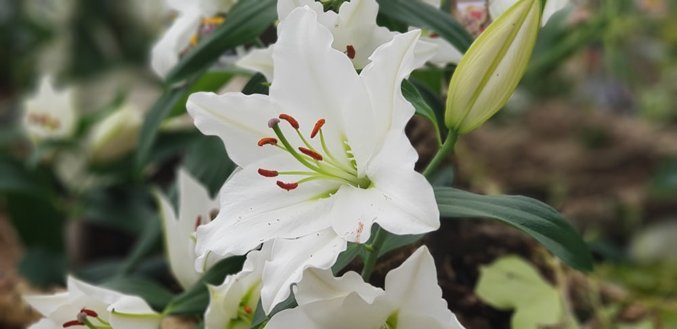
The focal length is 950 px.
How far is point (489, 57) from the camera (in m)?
0.571
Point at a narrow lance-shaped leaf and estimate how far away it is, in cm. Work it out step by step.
Pixel: (520, 219)
Opposite edges: (434, 188), (588, 249)
Span in the image = sqrt((588 - 434)^2 + (249 - 188)^2) = 166 px
Real span: about 10.3 cm
Depth = focal length * real span / span in the image = 950 * 10.3 / 166 = 58.9 cm
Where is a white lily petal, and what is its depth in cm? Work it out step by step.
Pixel: (313, 79)
Opposite edges: (288, 15), (348, 164)
Span in the image = sqrt((348 - 288)^2 + (164 - 15)^2) = 161 px
Real span: about 9.8 cm
Depth = focal length * real span / span in the image = 950 * 9.8 / 161 = 57.8 cm
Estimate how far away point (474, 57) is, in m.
0.574
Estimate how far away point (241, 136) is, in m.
0.598
